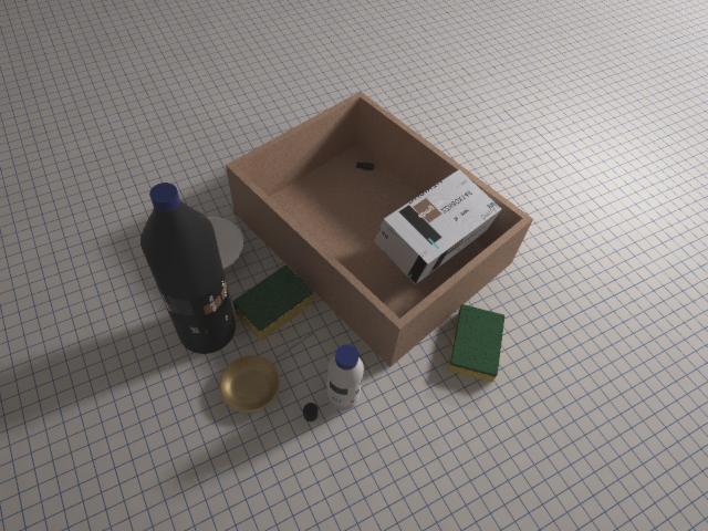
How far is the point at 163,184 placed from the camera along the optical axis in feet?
2.079

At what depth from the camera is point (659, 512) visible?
29.90 inches

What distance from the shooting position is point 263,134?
113.8 cm

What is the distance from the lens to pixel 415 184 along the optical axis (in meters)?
1.054

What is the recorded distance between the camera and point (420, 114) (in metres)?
1.200

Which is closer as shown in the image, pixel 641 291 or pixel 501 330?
pixel 501 330

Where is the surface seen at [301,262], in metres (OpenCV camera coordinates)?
(-0.084, -0.004, 0.902)

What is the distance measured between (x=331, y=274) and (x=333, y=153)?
0.346m

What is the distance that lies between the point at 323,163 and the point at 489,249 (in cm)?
39.8

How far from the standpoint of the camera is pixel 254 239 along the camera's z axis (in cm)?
98.5

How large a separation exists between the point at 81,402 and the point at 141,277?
0.717 feet

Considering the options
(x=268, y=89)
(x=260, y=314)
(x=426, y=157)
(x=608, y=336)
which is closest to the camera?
(x=260, y=314)

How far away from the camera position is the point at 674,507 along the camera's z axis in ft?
2.509

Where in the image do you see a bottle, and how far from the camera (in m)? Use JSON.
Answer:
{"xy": [344, 377], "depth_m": 0.736}

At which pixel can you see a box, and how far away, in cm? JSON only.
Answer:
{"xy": [436, 226], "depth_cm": 82.7}

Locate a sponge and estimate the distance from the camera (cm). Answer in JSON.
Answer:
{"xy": [273, 302], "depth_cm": 87.0}

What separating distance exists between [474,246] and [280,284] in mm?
352

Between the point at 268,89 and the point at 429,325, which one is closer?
the point at 429,325

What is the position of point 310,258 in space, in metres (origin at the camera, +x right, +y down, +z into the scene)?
(-0.067, -0.011, 0.864)

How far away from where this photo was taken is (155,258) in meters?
0.665

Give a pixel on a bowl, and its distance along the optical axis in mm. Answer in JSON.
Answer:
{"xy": [249, 384], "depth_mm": 827}
